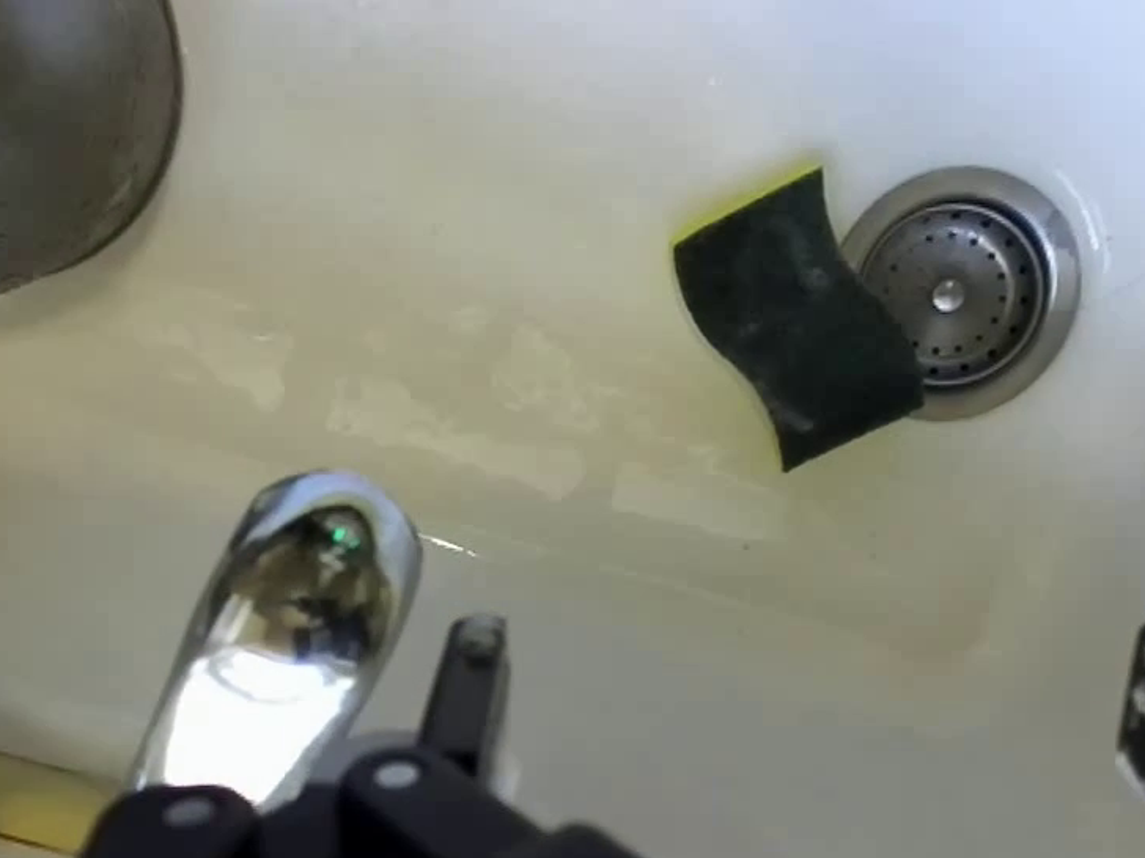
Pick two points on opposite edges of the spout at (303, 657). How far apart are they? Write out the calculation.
True span ≈ 2.8 cm
Opposite edges: (197, 610), (373, 688)
Apparent span = √((373 − 197)² + (688 − 610)²) = 193 px
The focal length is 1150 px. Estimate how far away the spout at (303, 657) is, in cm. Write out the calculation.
Distance from the camera = focal length × true span ÷ apparent span = 1150 × 2.8 ÷ 193 = 16.7 cm
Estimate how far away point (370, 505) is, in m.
0.17
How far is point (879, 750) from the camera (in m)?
0.54
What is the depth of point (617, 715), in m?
0.53
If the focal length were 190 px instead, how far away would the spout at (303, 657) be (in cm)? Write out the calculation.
Distance from the camera = focal length × true span ÷ apparent span = 190 × 2.8 ÷ 193 = 2.8 cm
